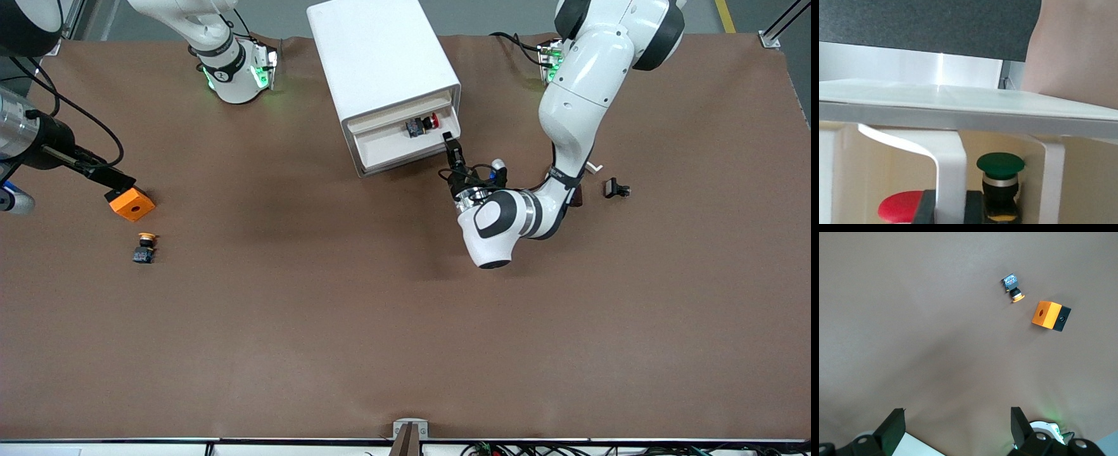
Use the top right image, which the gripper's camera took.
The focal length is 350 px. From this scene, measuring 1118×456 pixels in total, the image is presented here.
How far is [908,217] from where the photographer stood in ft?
0.747

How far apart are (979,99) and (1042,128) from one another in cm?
9.5

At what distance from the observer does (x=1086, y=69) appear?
0.385m

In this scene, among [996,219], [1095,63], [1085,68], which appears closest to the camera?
[996,219]

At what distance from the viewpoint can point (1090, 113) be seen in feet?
0.721

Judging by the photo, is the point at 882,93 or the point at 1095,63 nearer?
the point at 882,93

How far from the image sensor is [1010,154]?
291 mm

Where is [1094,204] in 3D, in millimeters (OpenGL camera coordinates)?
(97, -70, -267)

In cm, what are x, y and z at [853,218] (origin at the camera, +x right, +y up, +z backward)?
(-7.7, -7.1, -23.6)

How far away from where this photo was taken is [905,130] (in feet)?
0.624

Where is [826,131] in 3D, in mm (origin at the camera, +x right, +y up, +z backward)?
(-77, -10, -189)

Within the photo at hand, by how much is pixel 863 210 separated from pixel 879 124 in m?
0.108

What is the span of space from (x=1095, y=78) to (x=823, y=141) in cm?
27.6

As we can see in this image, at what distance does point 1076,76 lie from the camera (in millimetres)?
409

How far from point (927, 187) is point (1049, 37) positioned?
0.313m

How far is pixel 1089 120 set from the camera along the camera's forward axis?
0.198 meters

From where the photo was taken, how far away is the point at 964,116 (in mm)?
190

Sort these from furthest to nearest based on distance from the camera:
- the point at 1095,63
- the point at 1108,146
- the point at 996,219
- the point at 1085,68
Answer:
1. the point at 1085,68
2. the point at 1095,63
3. the point at 996,219
4. the point at 1108,146

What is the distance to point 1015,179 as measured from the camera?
27.8cm

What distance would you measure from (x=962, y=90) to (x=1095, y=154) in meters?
0.178

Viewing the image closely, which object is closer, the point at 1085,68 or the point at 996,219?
the point at 996,219

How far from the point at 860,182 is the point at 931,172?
0.268ft

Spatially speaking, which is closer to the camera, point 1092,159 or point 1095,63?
point 1092,159
